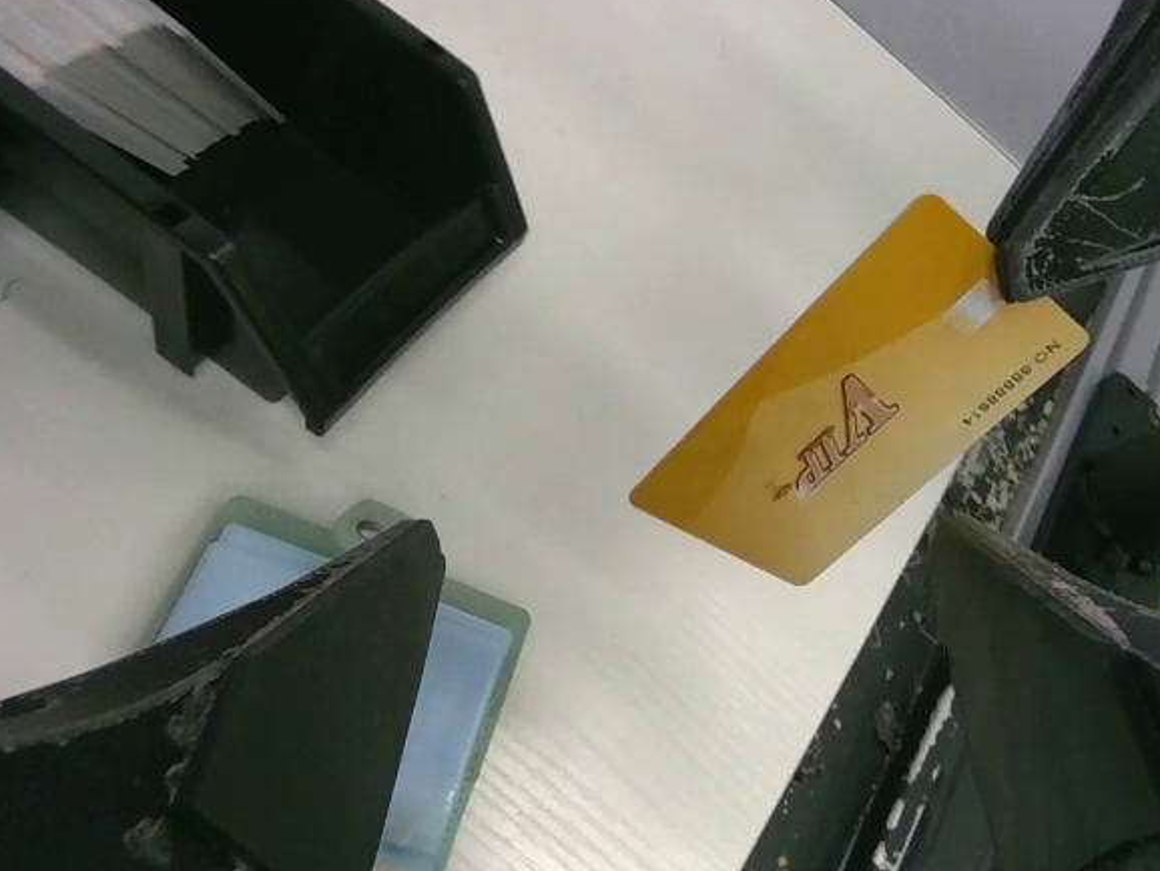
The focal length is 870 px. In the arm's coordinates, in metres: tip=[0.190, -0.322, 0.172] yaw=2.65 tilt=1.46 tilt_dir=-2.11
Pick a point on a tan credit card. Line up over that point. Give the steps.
Tan credit card: pixel (910, 360)
Where the gripper would land: (489, 731)
Offset right in the picture ≈ 0.040 m
Offset up in the picture ≈ 0.037 m
Picture right, in the arm's axes = (cos(yaw), sin(yaw)) = (cos(2.65), sin(2.65)) = (-0.882, 0.472)
Picture up, in the arm's axes = (-sin(yaw), cos(yaw)) = (-0.472, -0.882)
Move = offset right * picture right + offset up * picture up = 0.040 * (-0.882, 0.472) + 0.037 * (-0.472, -0.882) = (-0.053, -0.014) m
Goal = tip + move = (0.190, -0.322) + (-0.053, -0.014) = (0.137, -0.336) m
Length of the move = sqrt((-0.053)^2 + (-0.014)^2) = 0.055 m
Lined up before moving (within 0.02 m)? 0.055 >= 0.02, so no
